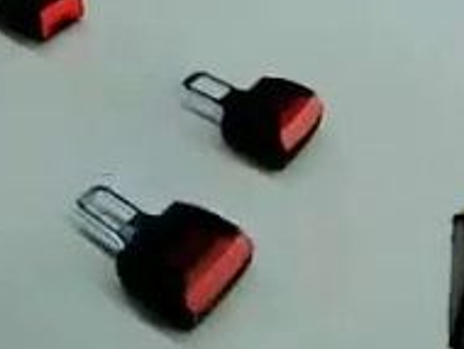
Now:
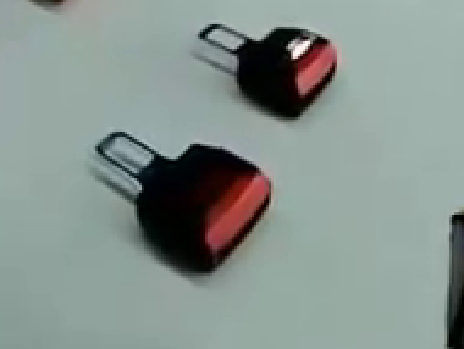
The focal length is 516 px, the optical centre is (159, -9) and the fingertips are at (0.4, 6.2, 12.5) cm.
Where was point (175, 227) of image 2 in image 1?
[155, 288]
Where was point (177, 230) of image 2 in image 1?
[157, 291]
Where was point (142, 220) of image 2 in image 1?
[123, 277]
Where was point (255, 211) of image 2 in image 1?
[235, 271]
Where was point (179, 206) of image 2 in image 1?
[159, 268]
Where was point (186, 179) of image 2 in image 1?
[167, 238]
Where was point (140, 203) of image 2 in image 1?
[121, 260]
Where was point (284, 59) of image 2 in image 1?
[270, 112]
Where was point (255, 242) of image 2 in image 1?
[236, 302]
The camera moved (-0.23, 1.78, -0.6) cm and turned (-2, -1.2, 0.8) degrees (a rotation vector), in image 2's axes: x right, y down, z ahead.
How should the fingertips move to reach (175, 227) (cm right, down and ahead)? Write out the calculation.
Match in image 1: (155, 288)
Lens distortion: too large to triangulate
Estimated depth ~ 20.3 cm
Right of the camera ~ 0.7 cm
Down from the camera ~ 10.1 cm
Offset = (right, down, depth) - fingertips = (0.7, 10.1, 20.3) - (0.4, 6.2, 12.5) = (0.3, 3.9, 7.8) cm
Would closing now pinch that exact spot? no
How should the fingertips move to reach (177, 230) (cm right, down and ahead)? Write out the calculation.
Match in image 1: (157, 291)
Lens distortion: too large to triangulate
Estimated depth ~ 20.3 cm
Right of the camera ~ 0.7 cm
Down from the camera ~ 10.2 cm
Offset = (right, down, depth) - fingertips = (0.7, 10.2, 20.3) - (0.4, 6.2, 12.5) = (0.3, 4.0, 7.8) cm
Would closing now pinch that exact spot? no
